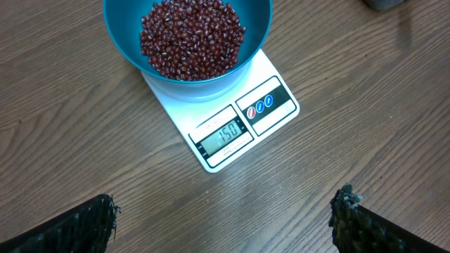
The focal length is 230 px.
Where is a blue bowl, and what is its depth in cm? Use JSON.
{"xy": [124, 13], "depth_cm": 24.4}
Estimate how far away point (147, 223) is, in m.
0.285
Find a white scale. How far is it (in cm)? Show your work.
Pixel: (227, 112)
Endpoints: (176, 125), (270, 62)
Size in the image = √((270 − 176)² + (125 − 62)²) = 113 px
Actual size ≈ 14.9 cm
Distance from the camera = focal length × actual size / size in the image = 230 × 14.9 / 113 = 30.3 cm
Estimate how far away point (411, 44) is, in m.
0.353
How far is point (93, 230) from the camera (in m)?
0.082
